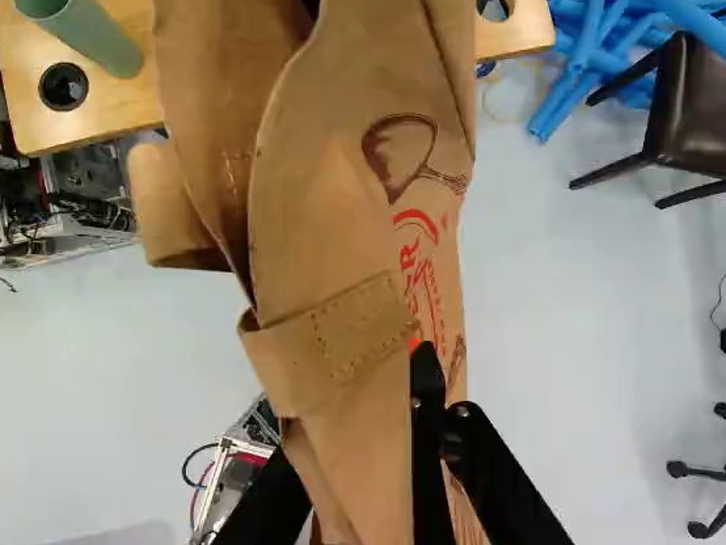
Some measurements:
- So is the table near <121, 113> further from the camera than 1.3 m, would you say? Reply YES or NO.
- NO.
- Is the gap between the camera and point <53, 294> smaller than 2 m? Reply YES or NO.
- YES.
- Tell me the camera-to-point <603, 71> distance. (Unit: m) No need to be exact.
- Around 1.1 m.
